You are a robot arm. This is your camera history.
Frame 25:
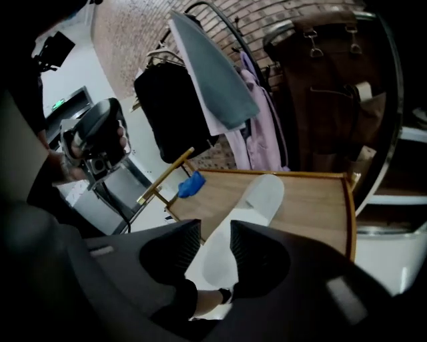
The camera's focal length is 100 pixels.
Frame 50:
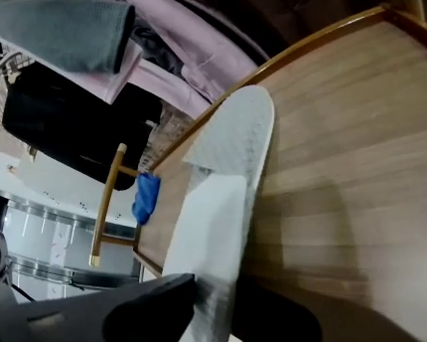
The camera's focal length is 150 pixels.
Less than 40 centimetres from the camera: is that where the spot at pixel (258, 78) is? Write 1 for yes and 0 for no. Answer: 1
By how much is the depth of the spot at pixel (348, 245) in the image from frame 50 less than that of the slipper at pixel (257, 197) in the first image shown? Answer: 19 centimetres.
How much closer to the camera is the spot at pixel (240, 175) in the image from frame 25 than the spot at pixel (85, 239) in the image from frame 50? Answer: 145 centimetres.
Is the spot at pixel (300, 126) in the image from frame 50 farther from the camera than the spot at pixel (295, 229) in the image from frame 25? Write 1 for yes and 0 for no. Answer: 0
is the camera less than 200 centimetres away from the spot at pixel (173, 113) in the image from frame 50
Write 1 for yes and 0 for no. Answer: 1
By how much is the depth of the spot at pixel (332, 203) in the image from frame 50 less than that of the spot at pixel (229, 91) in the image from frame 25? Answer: 15 centimetres.
